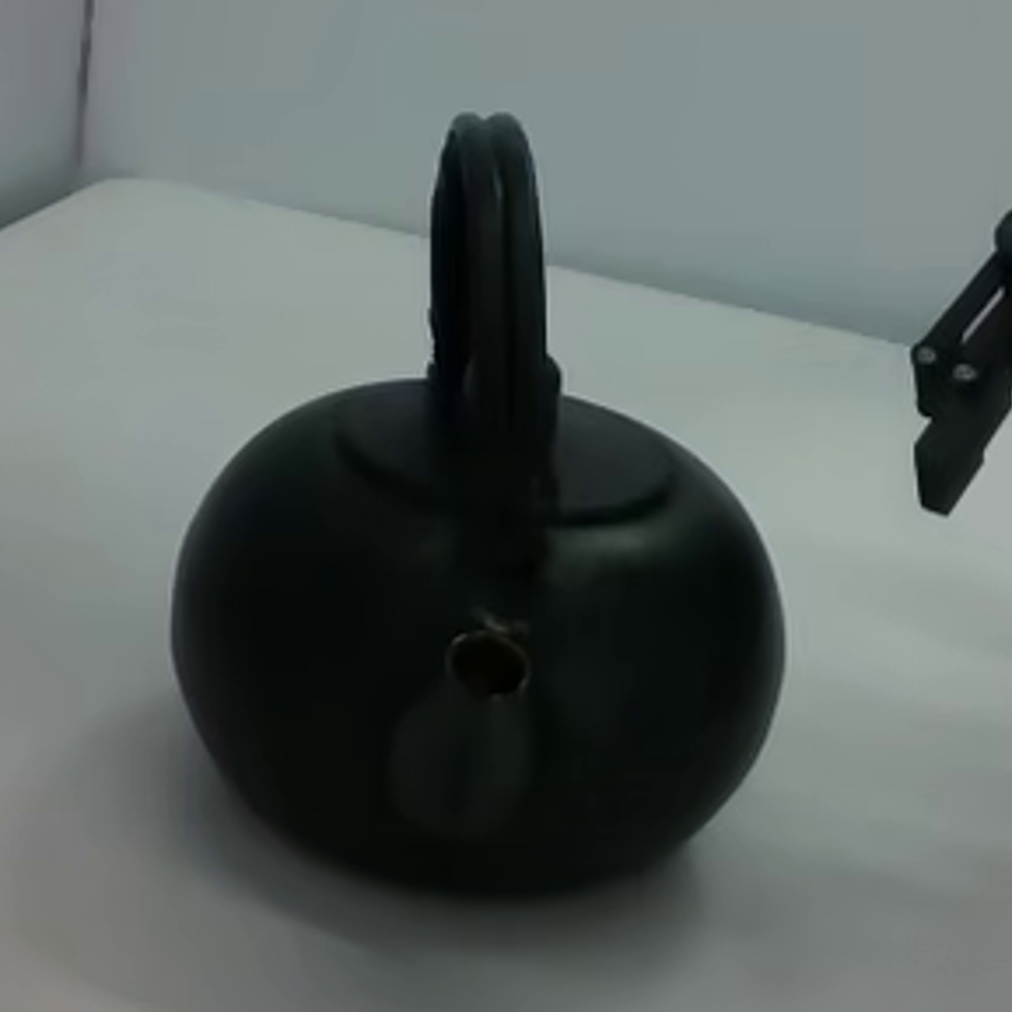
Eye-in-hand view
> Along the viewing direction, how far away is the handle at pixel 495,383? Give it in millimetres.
about 404 mm
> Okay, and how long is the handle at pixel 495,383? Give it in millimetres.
about 83 mm
